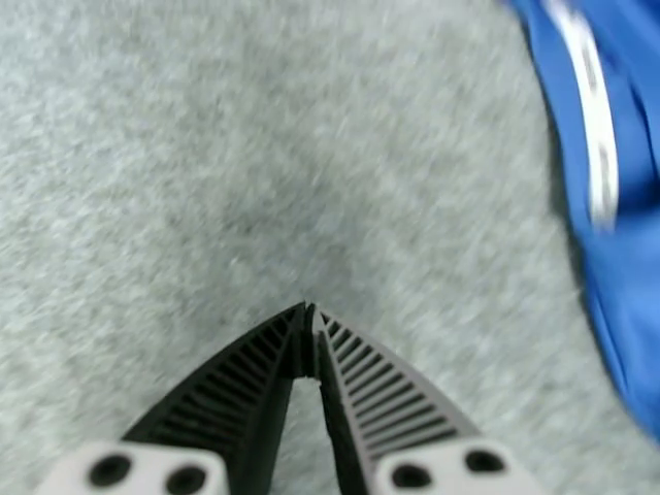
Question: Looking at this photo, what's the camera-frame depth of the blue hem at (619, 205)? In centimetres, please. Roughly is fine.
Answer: approx. 18 cm

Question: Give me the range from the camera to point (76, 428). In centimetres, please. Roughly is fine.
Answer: approx. 13 cm

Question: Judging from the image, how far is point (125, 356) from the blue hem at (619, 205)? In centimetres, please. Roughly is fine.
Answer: approx. 18 cm

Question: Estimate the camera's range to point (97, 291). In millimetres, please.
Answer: approx. 147 mm

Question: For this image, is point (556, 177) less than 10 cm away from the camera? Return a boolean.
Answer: false

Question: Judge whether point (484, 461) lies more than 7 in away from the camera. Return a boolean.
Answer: false

